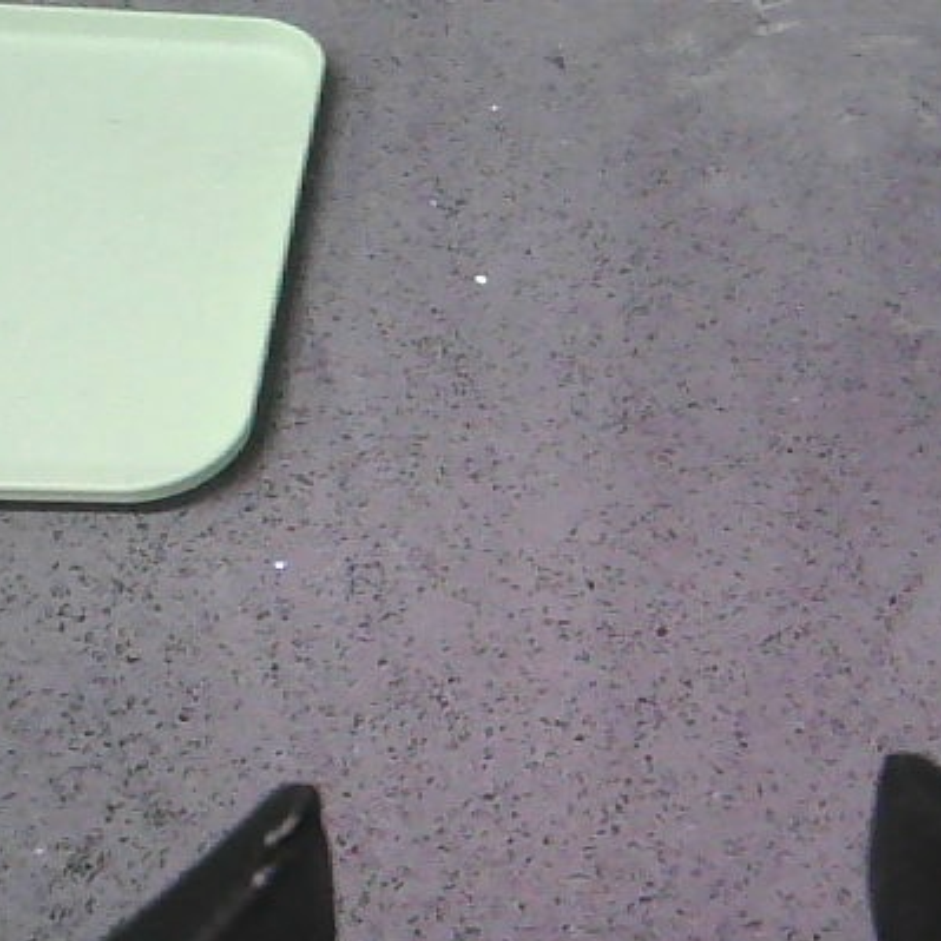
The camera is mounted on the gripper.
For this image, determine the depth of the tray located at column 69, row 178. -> About 45 cm
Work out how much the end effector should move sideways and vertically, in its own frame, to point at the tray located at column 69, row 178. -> 21 cm left, 4 cm up
